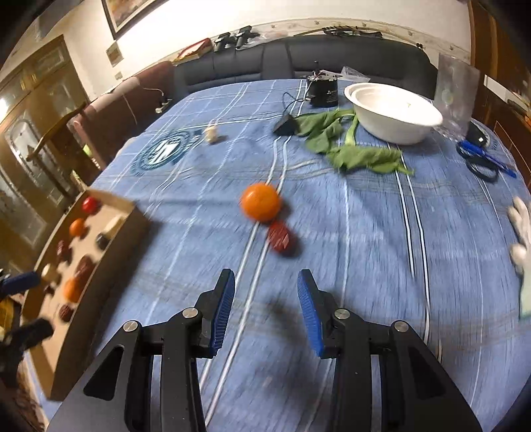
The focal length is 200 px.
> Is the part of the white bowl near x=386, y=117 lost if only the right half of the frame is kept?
no
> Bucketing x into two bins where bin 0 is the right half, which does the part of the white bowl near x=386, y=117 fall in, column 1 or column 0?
column 0
